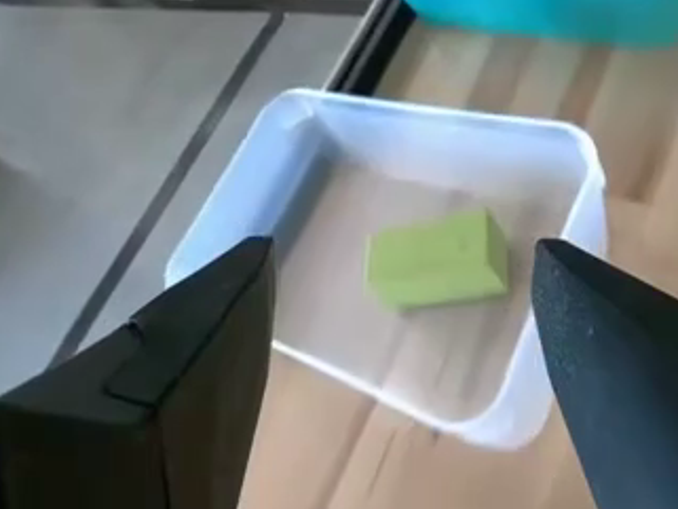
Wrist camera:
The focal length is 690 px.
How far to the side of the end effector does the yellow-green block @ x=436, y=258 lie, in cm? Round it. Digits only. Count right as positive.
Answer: 3
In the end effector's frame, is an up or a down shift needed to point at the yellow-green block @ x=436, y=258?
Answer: down
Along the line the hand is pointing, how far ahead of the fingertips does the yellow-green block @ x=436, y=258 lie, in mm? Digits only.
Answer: 183
